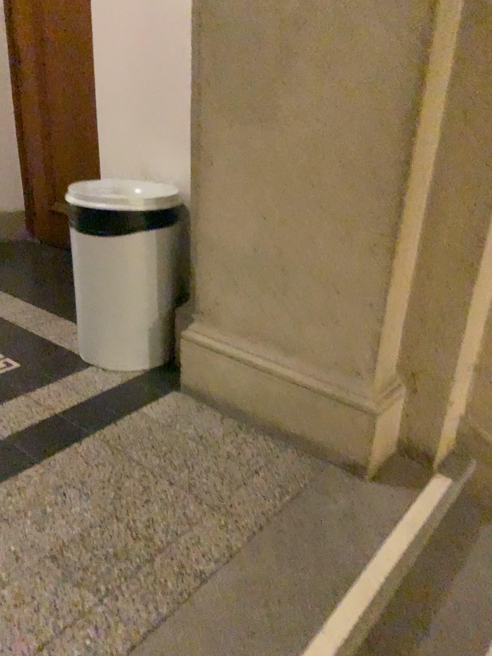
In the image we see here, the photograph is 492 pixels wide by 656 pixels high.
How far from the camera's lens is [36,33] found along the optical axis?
3463 millimetres

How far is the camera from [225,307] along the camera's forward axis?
1.93 metres

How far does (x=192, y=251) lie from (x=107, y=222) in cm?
33

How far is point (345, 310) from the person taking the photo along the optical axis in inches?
64.1

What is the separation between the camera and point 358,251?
1548 mm

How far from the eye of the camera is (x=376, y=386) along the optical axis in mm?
1640

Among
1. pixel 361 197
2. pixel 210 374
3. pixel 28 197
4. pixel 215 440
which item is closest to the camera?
pixel 361 197

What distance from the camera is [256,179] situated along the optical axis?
1.69 metres

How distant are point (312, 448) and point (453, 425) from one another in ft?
1.50

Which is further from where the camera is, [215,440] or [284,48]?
[215,440]

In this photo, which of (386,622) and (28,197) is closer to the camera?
(386,622)

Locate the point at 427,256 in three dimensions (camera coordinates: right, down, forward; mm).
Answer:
(533, -188, 1582)

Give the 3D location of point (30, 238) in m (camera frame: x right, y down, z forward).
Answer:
(-1.59, -0.61, 4.04)

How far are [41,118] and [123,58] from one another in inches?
62.4

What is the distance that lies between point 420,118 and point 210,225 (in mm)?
769

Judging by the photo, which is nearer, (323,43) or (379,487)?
(323,43)

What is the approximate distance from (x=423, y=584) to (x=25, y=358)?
180cm

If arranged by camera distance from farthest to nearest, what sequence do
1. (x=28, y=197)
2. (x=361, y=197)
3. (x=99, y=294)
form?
(x=28, y=197) → (x=99, y=294) → (x=361, y=197)

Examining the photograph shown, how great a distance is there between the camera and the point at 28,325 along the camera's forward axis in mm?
2717

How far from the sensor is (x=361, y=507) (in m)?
1.62

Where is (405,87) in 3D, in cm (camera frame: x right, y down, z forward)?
(40, -58, 135)

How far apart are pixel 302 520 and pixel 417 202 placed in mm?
942

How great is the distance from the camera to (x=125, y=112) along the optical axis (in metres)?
2.43
